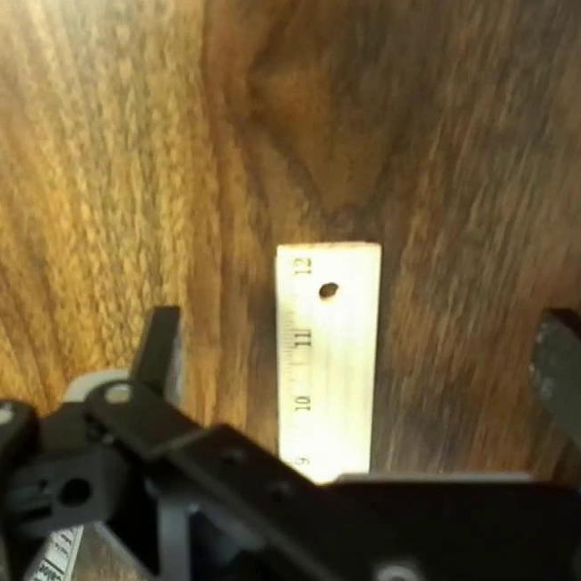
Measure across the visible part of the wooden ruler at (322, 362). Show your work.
Real size ≈ 3.2 cm
Edge pixels: (277, 362), (374, 362)
Size in the image = 374 - 277 = 97 px
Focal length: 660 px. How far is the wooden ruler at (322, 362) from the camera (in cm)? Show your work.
Depth = focal length · real size / size in the image = 660 · 3.2 / 97 = 21.8 cm
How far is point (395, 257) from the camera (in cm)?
20.3
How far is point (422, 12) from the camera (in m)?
0.17
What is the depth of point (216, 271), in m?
0.20
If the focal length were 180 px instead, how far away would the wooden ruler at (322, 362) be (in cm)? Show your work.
Depth = focal length · real size / size in the image = 180 · 3.2 / 97 = 5.9 cm
